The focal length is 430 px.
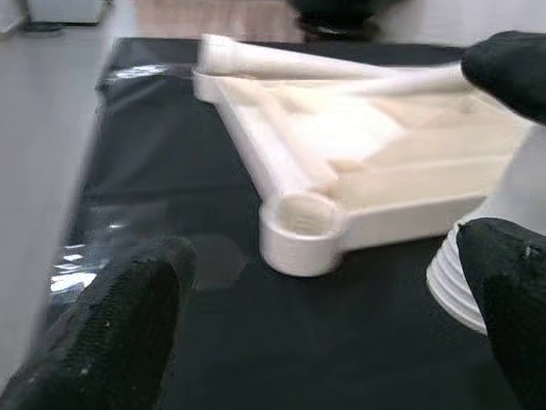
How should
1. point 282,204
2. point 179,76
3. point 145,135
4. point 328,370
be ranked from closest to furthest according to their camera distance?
1. point 328,370
2. point 282,204
3. point 145,135
4. point 179,76

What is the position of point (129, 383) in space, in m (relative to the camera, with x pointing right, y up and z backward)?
(-0.022, -0.028, -0.069)

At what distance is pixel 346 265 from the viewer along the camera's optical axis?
30.9cm

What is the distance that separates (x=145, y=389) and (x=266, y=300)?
0.207 m

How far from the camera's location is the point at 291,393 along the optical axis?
225mm

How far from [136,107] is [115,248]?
264 mm

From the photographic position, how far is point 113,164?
0.407m

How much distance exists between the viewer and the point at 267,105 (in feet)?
1.706

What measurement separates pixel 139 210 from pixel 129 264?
0.281 metres

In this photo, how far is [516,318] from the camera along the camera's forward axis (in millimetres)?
74

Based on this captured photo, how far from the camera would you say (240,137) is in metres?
0.439

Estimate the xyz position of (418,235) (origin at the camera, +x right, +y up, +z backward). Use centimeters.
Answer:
(11.2, -2.4, -32.1)

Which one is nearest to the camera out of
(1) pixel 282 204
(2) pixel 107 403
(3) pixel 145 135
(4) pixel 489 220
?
(2) pixel 107 403

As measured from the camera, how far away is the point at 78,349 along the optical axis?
0.063m

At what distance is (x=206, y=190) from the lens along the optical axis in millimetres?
381

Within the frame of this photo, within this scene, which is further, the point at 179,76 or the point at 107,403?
the point at 179,76

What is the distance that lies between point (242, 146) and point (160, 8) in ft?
3.584

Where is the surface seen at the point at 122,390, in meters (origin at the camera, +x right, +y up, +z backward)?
(-0.023, -0.028, -0.067)

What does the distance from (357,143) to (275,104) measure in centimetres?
12.2

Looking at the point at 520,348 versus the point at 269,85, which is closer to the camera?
the point at 520,348

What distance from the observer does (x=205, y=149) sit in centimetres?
44.5

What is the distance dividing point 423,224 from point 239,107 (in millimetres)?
271

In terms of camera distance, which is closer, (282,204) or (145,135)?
(282,204)
